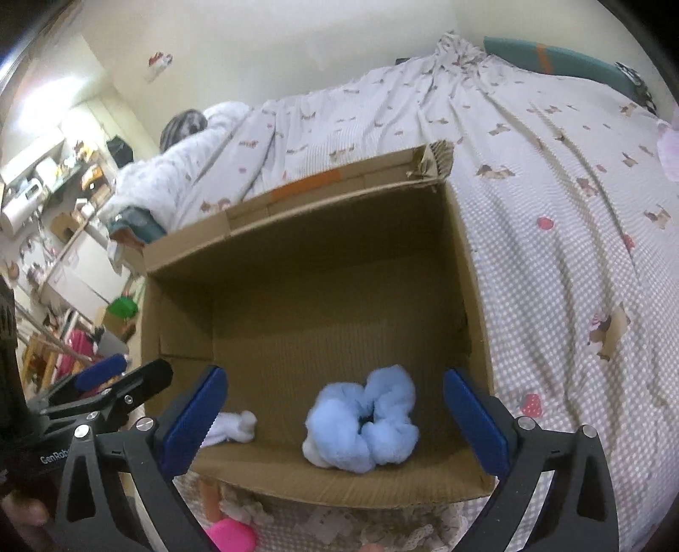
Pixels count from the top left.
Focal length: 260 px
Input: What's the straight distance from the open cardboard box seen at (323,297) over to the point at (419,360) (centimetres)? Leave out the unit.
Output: 11.0
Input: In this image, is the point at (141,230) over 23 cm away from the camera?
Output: yes
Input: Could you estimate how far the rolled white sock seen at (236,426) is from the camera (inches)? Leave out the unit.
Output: 9.0
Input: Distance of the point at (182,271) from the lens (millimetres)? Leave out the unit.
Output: 225
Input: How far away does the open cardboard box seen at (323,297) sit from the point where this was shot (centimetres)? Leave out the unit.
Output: 25.7
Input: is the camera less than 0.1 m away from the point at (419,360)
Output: no
